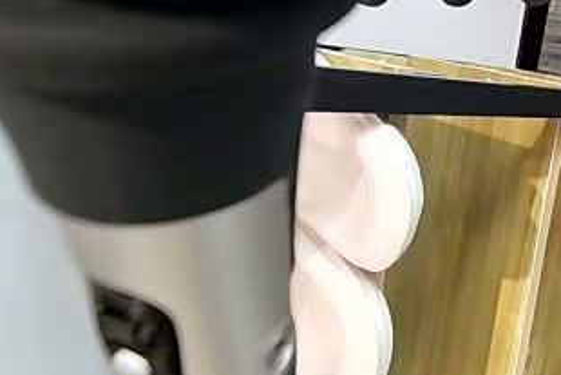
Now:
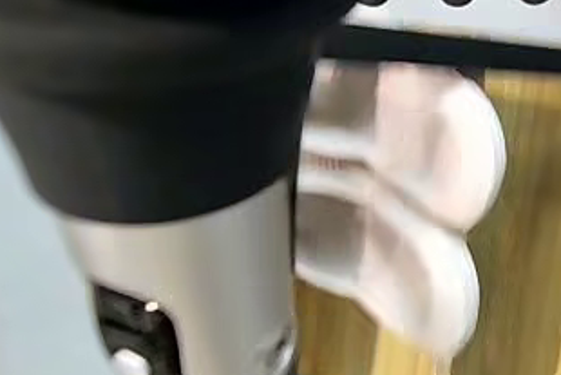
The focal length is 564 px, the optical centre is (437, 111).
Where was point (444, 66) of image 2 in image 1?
[361, 110]
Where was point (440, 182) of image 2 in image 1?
[356, 226]
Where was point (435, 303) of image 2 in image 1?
[346, 352]
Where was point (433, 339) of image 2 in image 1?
out of view
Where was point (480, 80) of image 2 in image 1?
[399, 118]
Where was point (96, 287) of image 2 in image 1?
on the gripper
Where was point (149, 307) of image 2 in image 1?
on the gripper
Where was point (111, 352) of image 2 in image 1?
on the gripper
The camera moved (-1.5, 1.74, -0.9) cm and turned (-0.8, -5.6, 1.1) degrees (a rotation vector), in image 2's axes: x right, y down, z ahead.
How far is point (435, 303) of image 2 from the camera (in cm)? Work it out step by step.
Match in image 1: (346, 352)
Lens distortion: small
Corrected for the turn = (346, 352) rotated by (0.8, 5.6, -1.1) degrees = (407, 341)
Shift in y = 341 - 303 = 38 px
Pixels from centre = 341 - 111 = 230 px
Depth = (focal length · move down - pixels from centre · move ahead) / shift = (564 · 1.74 - 230 · (-0.9)) / 38 = (981.36 - (-207)) / 38 = 1188.36 / 38 = 31.3 cm
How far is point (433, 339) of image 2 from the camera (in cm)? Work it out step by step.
Match in image 1: out of view, so can't triangulate
Depth ≈ 32.1 cm
